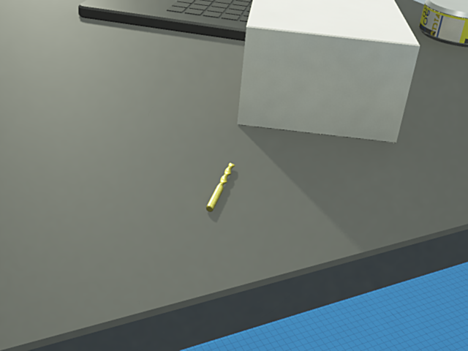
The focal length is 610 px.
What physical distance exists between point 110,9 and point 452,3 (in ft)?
1.184

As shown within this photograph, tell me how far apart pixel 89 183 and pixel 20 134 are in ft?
0.250

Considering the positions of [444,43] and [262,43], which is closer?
[262,43]

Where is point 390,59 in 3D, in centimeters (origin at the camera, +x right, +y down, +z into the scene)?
(10.1, -7.5, 39.5)

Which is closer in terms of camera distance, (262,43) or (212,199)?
(212,199)

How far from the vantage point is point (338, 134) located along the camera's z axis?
425 mm

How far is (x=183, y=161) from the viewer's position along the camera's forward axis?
377 mm

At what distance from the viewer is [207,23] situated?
0.595 m

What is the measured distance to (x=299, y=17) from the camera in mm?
420

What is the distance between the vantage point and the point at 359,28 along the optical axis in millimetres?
409

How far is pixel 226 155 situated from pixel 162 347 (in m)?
0.148

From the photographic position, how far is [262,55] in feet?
1.317

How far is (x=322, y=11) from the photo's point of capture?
440mm

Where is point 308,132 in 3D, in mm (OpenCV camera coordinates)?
(52, -30, 427)

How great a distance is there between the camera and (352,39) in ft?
1.283

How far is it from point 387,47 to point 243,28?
22.4 centimetres

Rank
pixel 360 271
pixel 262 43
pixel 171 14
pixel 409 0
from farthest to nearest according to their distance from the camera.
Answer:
pixel 409 0 > pixel 171 14 > pixel 262 43 > pixel 360 271
